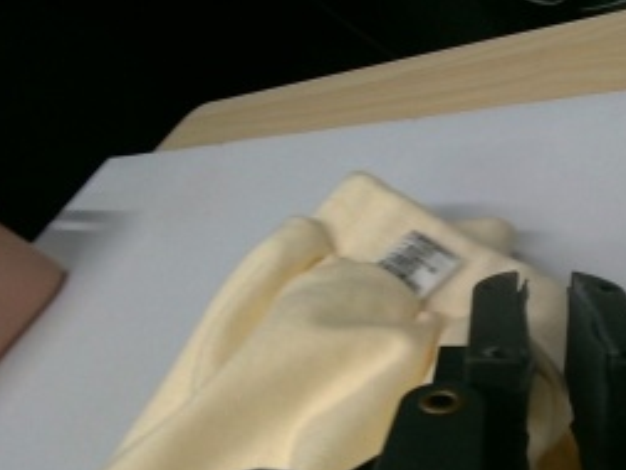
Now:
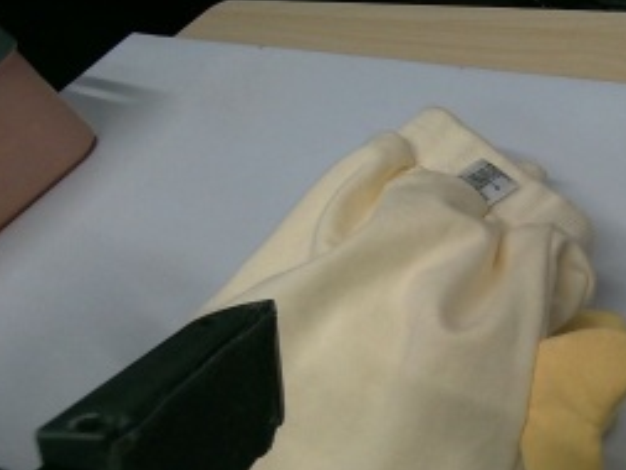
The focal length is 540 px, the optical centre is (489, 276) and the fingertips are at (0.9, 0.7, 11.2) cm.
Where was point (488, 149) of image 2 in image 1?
[421, 215]
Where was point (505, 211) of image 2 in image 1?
[446, 302]
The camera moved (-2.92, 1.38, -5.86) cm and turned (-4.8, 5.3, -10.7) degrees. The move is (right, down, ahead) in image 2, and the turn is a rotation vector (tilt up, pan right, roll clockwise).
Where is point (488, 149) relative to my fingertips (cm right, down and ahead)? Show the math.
Match in image 1: (421, 215)
Lens distortion: small
Corrected for the turn = (421, 215) rotated by (4.8, -5.3, 10.7) degrees = (386, 151)
Shift in x = 386 - 488 = -102 px
Pixels from centre = 386 - 489 = -103 px
Depth = (focal length × move right - pixels from centre × move ahead) / shift = (540 × (-2.92) - (-103) × (-5.86)) / (-102) = (-1576.8 - 603.58) / (-102) = -2180.38 / (-102) = 21.4 cm
Right of the camera = (x - centre x) × depth / focal length = (488 - 489) × 21.4 / 540 = 0.0 cm
Down from the camera = (y - centre y) × depth / focal length = (149 - 276) × 21.4 / 540 = -5.0 cm
From the fingertips = (right, down, depth) - fingertips = (0.0, -5.0, 21.4) - (0.9, 0.7, 11.2) = (-0.9, -5.7, 10.2) cm
Is that point where the fingertips would close? no
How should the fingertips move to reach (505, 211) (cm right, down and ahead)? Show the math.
Match in image 1: (446, 302)
Lens distortion: small
Corrected for the turn = (446, 302) rotated by (4.8, -5.3, 10.7) degrees = (396, 244)
Shift in x = 396 - 505 = -109 px
Pixels from centre = 396 - 489 = -93 px
Depth = (focal length × move right - pixels from centre × move ahead) / shift = (540 × (-2.92) - (-93) × (-5.86)) / (-109) = (-1576.8 - 544.98) / (-109) = -2121.78 / (-109) = 19.5 cm
Right of the camera = (x - centre x) × depth / focal length = (505 - 489) × 19.5 / 540 = 0.6 cm
Down from the camera = (y - centre y) × depth / focal length = (211 - 276) × 19.5 / 540 = -2.3 cm
From the fingertips = (right, down, depth) - fingertips = (0.6, -2.3, 19.5) - (0.9, 0.7, 11.2) = (-0.3, -3.0, 8.3) cm
Is that point where the fingertips would close? no
